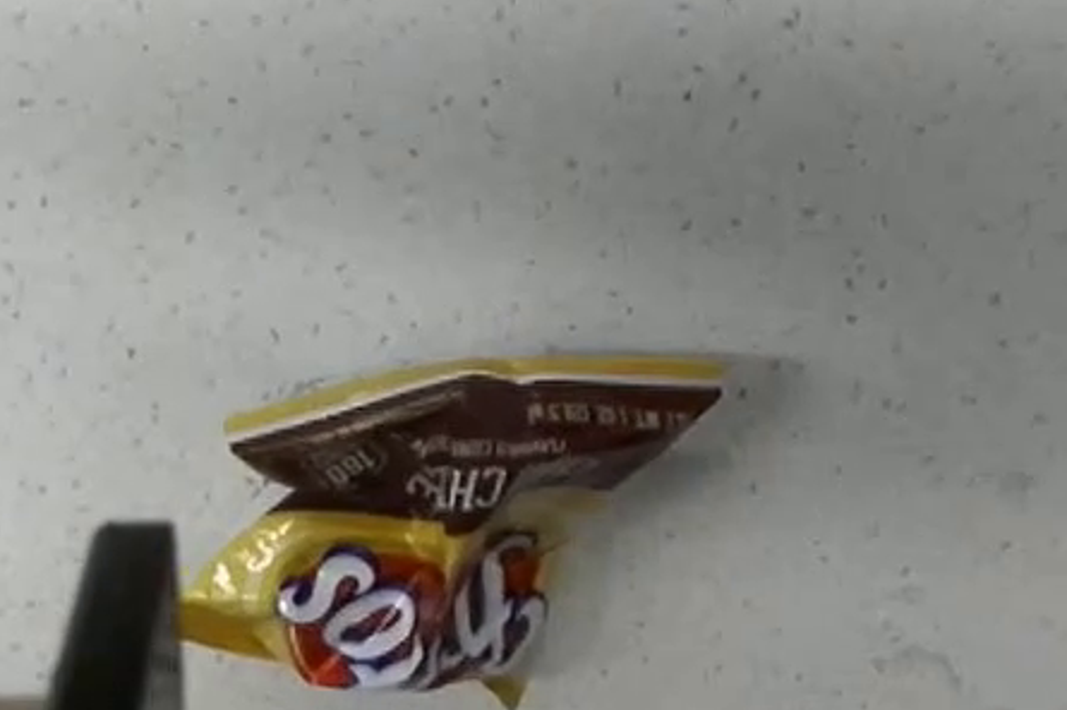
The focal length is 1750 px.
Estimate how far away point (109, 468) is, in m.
0.489
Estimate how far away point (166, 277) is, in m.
0.464
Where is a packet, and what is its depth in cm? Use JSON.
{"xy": [449, 459], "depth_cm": 41.8}
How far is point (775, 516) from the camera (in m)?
0.489
